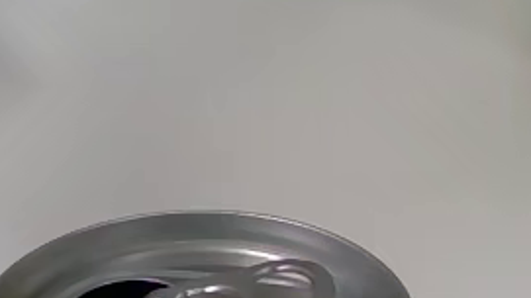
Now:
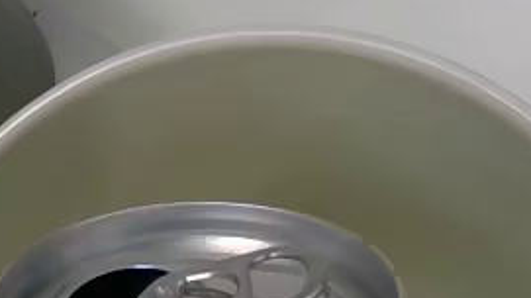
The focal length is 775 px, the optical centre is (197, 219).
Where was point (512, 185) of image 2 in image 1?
out of view
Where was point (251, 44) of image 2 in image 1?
out of view
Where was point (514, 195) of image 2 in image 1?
out of view
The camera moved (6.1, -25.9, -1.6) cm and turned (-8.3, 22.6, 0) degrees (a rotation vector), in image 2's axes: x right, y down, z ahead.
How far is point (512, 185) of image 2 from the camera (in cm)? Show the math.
Same point in image 1: out of view, so can't triangulate
Estimated depth ≈ 21.3 cm
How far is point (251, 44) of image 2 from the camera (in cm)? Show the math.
Same point in image 1: out of view, so can't triangulate
Estimated depth ≈ 20.4 cm
